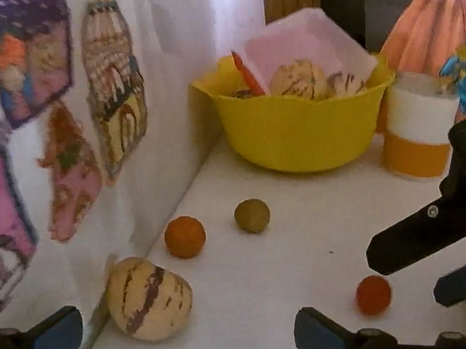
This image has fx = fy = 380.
To approach the striped cream melon, should a gripper at the image's centre head left or right in the picture?
=> Left
If the gripper were lined up over the striped cream melon but meant to reach the small red fruit at (374, 295), which way should it shift in the image, left or right?
=> Right
Panning a tight window horizontally from the small red fruit at (374, 295) toward the orange fruit at (184, 237): is that a pan to the right or left?
=> Left
